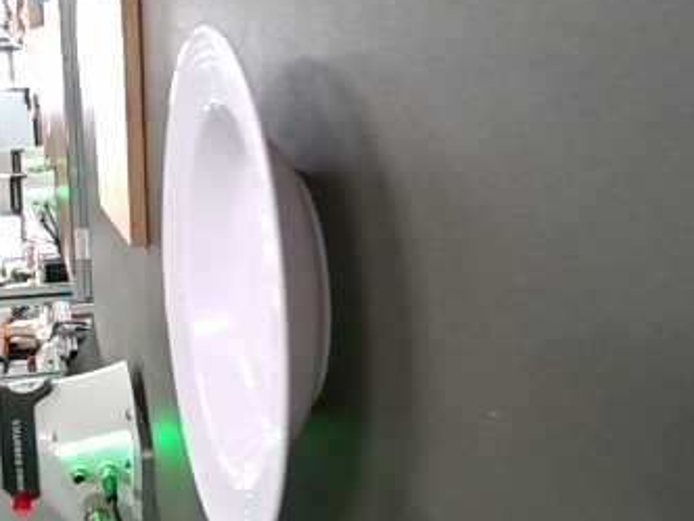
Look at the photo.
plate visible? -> Yes
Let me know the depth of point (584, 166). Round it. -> 0.16m
